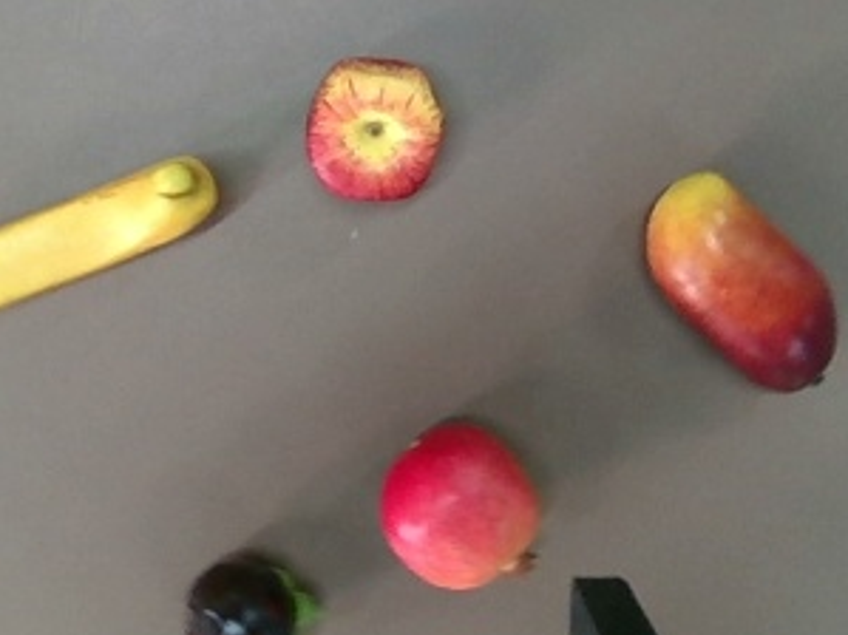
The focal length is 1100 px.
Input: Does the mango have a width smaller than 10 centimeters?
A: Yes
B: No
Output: A
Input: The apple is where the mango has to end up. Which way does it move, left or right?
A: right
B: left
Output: B
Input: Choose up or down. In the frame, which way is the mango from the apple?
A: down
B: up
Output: A
